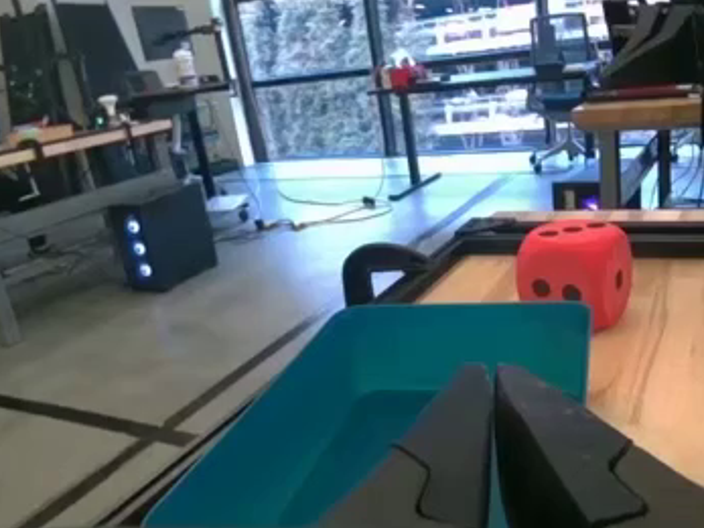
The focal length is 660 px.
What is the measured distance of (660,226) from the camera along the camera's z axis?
705 millimetres

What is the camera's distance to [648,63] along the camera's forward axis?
0.458 meters

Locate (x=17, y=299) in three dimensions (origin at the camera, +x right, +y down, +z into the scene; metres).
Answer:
(-1.884, 0.204, 3.991)

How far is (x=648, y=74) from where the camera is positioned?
1.513ft

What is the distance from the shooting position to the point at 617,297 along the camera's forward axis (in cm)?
53.9

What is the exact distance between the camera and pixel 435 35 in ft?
15.436

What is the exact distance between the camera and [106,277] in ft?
13.480

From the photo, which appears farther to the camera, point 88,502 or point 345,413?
point 88,502

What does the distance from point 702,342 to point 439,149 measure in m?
4.683

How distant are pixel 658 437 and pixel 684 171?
297.8 centimetres

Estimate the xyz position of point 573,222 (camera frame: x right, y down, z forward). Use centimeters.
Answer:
(19.8, -3.7, 56.9)

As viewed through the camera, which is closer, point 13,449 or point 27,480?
point 27,480

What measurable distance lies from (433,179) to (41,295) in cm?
267.0

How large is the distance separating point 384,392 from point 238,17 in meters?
5.452

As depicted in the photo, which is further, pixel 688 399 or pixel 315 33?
pixel 315 33

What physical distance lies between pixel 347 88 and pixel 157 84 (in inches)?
64.81

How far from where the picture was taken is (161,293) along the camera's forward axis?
364.3 centimetres

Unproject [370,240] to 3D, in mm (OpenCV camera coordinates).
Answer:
(118, -136, 3872)

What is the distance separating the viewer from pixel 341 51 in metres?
5.119

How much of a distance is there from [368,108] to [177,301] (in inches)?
95.11

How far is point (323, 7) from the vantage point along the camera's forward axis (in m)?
5.069

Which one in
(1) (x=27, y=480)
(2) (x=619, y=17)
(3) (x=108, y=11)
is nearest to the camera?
(2) (x=619, y=17)

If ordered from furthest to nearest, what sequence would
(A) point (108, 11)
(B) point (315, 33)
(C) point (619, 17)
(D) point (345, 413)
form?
1. (B) point (315, 33)
2. (A) point (108, 11)
3. (C) point (619, 17)
4. (D) point (345, 413)
